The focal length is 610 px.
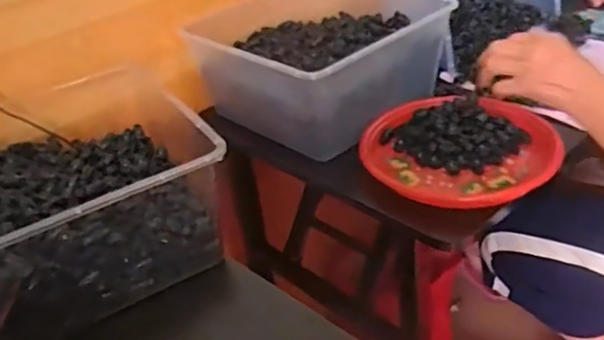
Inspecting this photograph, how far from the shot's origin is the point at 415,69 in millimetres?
891

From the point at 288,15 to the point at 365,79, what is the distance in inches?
13.42

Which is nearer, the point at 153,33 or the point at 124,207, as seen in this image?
the point at 124,207

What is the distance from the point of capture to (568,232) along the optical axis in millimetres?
889

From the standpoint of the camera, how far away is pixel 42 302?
23.17 inches

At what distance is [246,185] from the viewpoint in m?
1.06

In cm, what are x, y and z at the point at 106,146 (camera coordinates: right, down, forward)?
(-24.8, -3.0, 77.6)

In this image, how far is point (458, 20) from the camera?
1088 millimetres

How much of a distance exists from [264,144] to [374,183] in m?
0.21

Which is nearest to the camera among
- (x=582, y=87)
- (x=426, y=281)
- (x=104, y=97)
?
(x=582, y=87)

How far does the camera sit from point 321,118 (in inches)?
30.52

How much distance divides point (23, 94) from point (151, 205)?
0.981 ft

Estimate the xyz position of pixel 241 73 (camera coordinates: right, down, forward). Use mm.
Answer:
(-86, -136, 859)

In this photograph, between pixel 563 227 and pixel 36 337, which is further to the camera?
pixel 563 227

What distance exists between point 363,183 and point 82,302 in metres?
0.37

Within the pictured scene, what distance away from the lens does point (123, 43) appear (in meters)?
0.88

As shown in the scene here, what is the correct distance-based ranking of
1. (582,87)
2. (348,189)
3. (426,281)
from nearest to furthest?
(582,87), (348,189), (426,281)

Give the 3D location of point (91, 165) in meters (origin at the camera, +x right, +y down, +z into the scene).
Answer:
(-0.242, -0.005, 0.703)

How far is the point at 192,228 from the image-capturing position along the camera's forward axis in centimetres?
64.3

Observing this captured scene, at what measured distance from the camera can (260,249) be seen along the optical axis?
109.5 centimetres

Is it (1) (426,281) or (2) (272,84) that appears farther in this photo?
(1) (426,281)

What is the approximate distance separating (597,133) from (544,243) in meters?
0.30

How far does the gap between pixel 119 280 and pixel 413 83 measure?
0.51 metres
